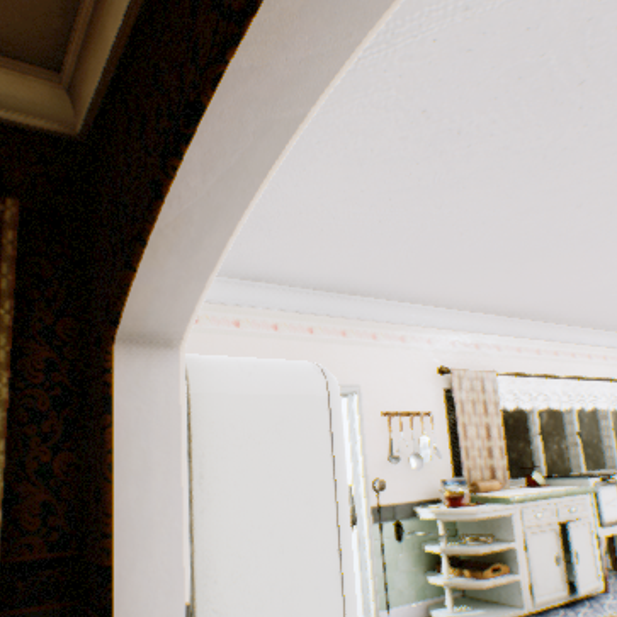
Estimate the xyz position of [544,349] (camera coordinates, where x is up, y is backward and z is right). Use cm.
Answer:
(-59, -744, 314)

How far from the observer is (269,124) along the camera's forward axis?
1400 mm

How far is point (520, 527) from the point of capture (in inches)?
205

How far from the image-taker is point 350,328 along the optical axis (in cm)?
562

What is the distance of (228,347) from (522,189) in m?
2.60

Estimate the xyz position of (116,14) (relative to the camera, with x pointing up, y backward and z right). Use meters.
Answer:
(0.95, -1.86, -0.64)

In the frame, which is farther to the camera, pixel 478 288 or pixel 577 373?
pixel 577 373

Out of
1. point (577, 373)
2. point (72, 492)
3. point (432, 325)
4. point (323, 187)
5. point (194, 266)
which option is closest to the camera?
point (194, 266)

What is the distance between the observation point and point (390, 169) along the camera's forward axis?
326cm

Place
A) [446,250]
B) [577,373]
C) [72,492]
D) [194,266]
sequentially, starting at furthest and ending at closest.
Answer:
1. [577,373]
2. [446,250]
3. [72,492]
4. [194,266]

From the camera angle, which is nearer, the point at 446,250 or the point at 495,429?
the point at 446,250

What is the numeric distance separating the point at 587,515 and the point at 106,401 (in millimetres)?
5812

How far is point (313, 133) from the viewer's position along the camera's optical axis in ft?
9.38

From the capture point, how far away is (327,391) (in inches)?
96.1

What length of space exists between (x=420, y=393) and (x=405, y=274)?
1542mm

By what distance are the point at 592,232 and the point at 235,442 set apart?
11.7 feet

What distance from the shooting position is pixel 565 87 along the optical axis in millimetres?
2686

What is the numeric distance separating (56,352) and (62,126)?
3.18 feet

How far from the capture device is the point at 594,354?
26.5ft

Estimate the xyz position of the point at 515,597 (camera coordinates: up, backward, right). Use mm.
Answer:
(-2760, -5027, 1960)

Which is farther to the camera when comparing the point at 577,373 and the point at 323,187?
the point at 577,373

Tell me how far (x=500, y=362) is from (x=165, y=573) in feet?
19.2

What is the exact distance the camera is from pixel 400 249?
4.46 m
